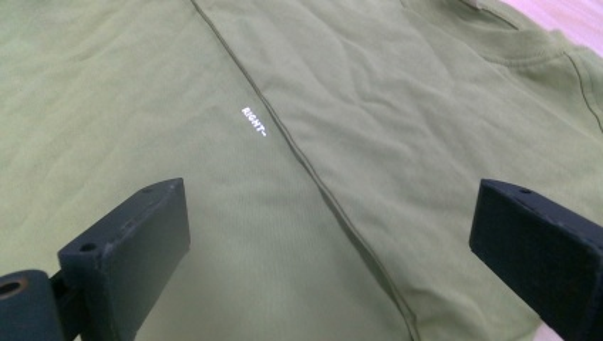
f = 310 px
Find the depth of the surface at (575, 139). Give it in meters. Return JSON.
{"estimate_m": 0.168}
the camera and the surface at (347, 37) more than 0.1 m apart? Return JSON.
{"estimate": true}
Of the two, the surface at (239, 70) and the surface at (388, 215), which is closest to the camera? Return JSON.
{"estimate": "surface at (388, 215)"}
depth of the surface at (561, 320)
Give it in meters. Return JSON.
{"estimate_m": 0.066}
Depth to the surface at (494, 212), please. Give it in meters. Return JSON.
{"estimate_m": 0.081}
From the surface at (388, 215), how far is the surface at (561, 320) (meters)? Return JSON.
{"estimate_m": 0.081}
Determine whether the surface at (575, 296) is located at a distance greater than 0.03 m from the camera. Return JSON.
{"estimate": true}
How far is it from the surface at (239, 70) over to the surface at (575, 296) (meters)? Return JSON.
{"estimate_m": 0.176}
